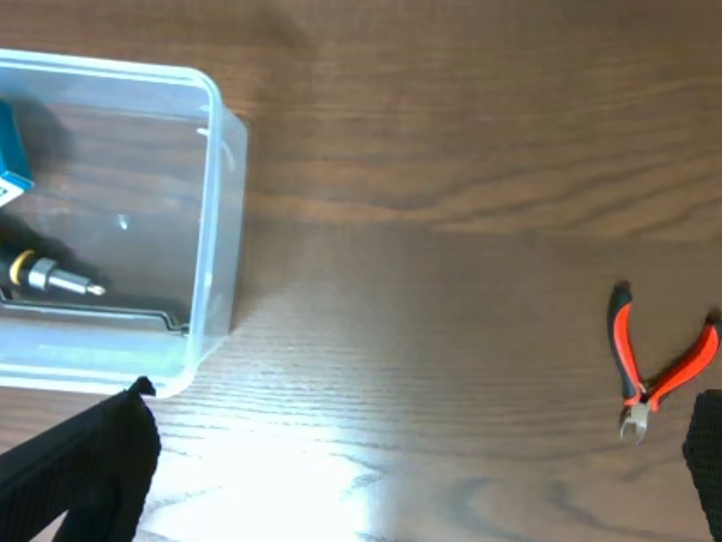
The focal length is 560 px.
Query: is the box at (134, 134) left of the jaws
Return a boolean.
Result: True
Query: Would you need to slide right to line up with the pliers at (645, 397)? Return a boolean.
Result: True
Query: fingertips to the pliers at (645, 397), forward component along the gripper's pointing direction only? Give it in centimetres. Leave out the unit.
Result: 24.8
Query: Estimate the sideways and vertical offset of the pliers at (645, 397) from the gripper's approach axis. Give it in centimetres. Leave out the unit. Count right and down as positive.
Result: 16.5, 20.6
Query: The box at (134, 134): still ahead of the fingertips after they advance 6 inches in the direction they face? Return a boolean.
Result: True
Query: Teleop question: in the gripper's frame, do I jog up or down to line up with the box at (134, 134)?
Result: down
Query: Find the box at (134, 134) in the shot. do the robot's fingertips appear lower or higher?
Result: Lower
